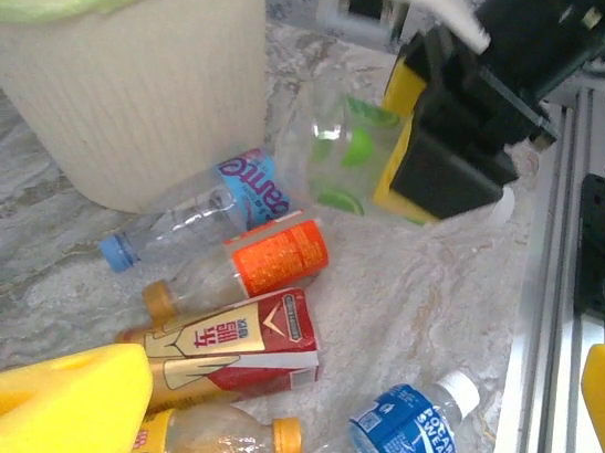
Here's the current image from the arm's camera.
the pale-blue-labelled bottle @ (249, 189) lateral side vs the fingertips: Left.
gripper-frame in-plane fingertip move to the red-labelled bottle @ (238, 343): Left by 0.087 m and down by 0.142 m.
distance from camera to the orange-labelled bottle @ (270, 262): 0.354 m.
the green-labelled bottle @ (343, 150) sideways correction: Left by 0.011 m.
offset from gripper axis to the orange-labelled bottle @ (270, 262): Left by 0.076 m and down by 0.122 m.
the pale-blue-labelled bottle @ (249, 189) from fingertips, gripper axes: Left by 0.104 m, down by 0.083 m and forward by 0.289 m.
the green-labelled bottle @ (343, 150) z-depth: 0.227 m.
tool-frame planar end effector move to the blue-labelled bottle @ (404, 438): Right by 0.026 m and down by 0.177 m.
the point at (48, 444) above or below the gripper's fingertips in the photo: Below.
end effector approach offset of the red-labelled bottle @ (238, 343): 0.159 m.
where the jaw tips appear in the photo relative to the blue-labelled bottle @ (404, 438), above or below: Above.
